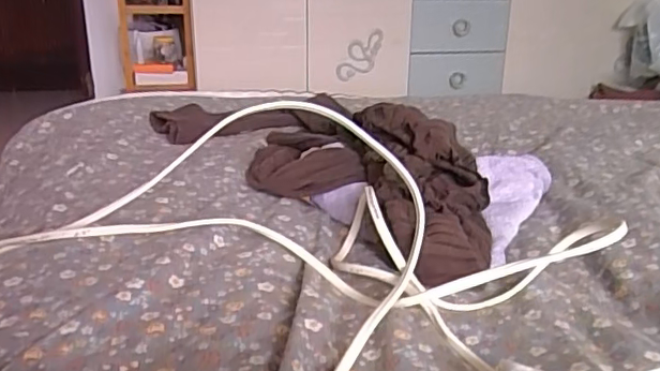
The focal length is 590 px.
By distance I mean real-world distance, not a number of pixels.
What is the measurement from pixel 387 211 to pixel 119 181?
0.302 metres

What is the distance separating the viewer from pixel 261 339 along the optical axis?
1.306 ft

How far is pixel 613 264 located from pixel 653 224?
0.244 ft

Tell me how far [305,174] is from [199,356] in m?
0.281

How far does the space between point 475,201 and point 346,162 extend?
14.4cm

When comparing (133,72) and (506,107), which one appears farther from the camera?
(133,72)

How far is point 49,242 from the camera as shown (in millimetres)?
513

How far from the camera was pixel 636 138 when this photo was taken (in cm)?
88.7

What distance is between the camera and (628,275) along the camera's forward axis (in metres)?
0.495

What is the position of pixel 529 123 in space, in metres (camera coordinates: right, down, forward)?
(0.317, -0.098, 0.944)

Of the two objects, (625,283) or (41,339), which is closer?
(41,339)

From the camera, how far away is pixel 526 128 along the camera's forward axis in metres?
0.918

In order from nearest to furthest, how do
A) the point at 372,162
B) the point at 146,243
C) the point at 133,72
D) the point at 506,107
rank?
the point at 146,243 → the point at 372,162 → the point at 506,107 → the point at 133,72

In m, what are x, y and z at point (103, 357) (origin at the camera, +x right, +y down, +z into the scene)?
(-0.142, 0.108, 0.374)

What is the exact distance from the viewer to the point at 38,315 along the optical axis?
41.3 centimetres

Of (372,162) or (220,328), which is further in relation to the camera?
(372,162)

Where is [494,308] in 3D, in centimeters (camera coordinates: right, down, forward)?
(13.0, 9.7, 46.8)

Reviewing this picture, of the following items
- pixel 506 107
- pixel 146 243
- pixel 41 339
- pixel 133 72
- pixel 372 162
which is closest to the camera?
pixel 41 339

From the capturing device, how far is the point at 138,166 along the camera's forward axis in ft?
2.327

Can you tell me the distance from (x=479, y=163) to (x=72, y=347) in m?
0.467

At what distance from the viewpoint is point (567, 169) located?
29.03 inches

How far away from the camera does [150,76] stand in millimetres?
2597

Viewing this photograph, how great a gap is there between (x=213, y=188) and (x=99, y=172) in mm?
140
